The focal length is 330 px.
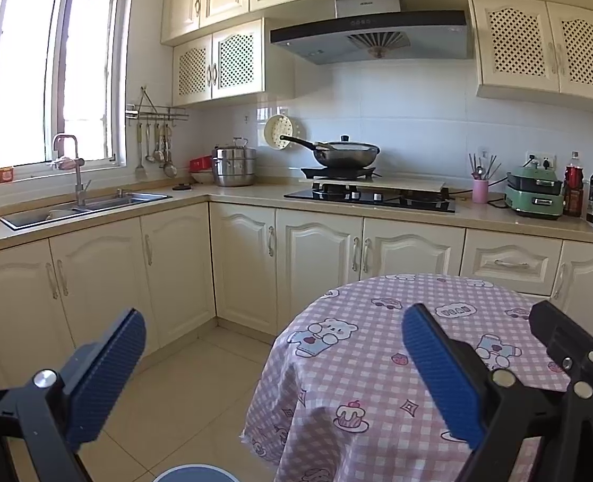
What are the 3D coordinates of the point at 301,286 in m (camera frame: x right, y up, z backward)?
(0.025, -0.211, -1.496)

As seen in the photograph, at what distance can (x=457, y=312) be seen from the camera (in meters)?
0.603

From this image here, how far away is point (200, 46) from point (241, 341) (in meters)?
1.801

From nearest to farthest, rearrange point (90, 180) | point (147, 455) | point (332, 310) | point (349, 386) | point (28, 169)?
point (349, 386) < point (332, 310) < point (147, 455) < point (28, 169) < point (90, 180)

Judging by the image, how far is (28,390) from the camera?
0.194ft

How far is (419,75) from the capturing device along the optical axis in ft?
4.949

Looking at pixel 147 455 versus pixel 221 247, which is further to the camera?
pixel 221 247

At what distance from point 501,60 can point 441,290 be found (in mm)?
1082

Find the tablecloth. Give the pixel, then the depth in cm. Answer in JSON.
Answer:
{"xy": [376, 368], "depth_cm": 45.5}

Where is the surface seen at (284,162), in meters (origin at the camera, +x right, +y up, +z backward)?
(-0.074, 0.490, -2.015)

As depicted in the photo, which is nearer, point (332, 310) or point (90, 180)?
point (332, 310)

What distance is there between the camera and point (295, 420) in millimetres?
430

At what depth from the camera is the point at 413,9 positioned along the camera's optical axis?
1.253 meters

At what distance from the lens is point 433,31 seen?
1.065 meters

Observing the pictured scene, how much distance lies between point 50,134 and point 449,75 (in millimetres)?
2170

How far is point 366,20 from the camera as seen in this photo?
111.3 cm

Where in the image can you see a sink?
[84,209]

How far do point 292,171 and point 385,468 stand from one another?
6.032 ft

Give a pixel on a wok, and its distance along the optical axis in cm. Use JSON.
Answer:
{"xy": [344, 156], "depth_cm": 147.7}

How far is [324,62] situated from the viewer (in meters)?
1.727
